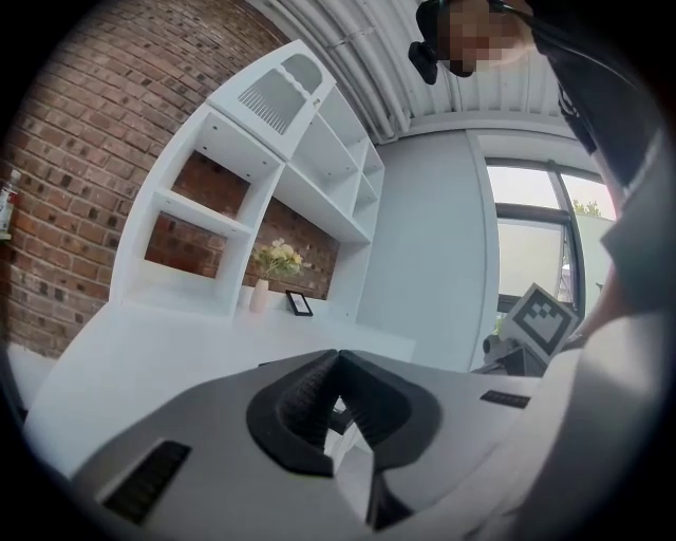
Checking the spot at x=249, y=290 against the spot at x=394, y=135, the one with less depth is the spot at x=249, y=290.
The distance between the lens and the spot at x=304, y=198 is 640 millimeters.
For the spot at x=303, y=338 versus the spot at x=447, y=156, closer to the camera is the spot at x=303, y=338.
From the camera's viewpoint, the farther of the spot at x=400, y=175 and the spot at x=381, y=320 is the spot at x=400, y=175.
